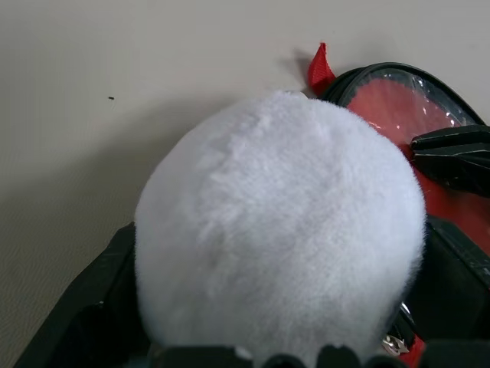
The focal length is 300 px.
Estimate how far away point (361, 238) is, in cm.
6.1
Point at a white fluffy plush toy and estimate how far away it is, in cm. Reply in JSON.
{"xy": [279, 231], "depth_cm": 6.0}
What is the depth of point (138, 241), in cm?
6.6
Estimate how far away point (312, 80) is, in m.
0.16
